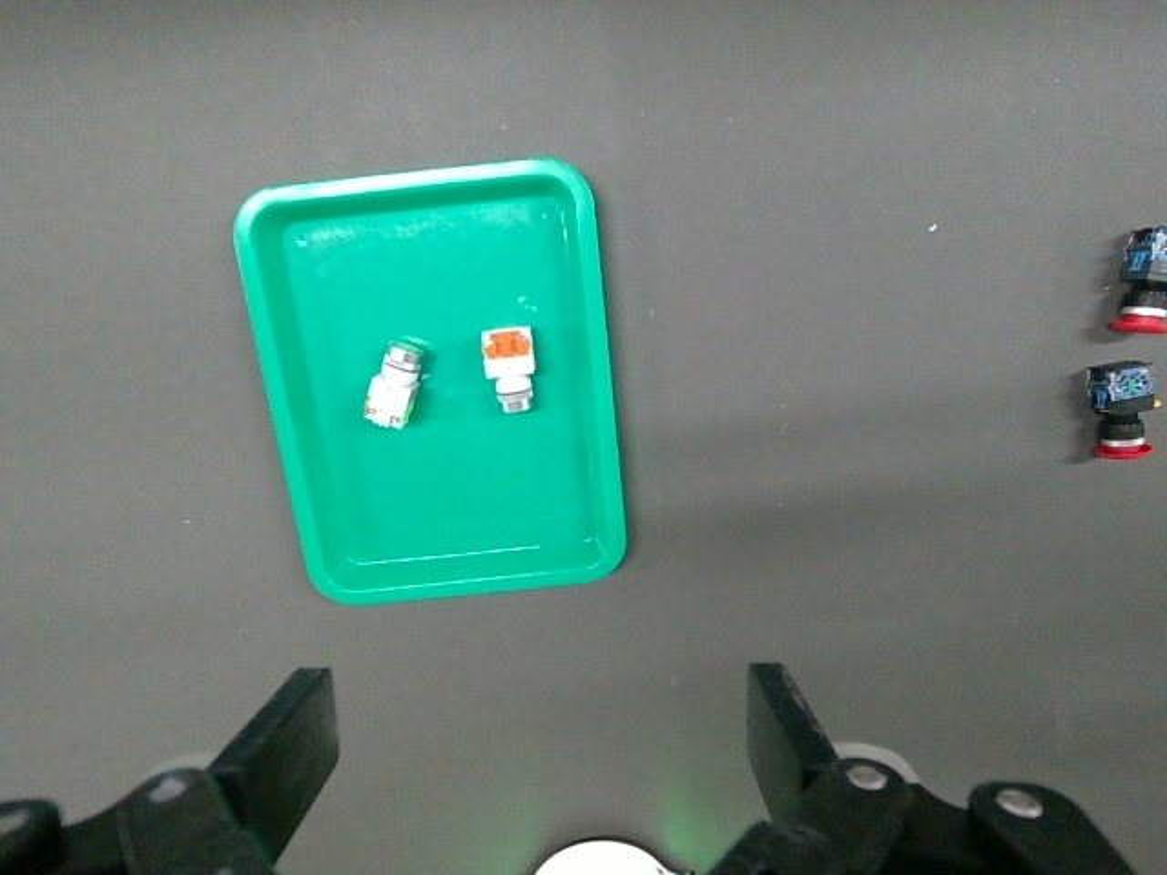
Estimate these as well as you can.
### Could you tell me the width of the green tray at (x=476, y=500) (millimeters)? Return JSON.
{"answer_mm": 263}

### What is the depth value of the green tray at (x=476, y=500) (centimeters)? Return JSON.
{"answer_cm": 59.4}

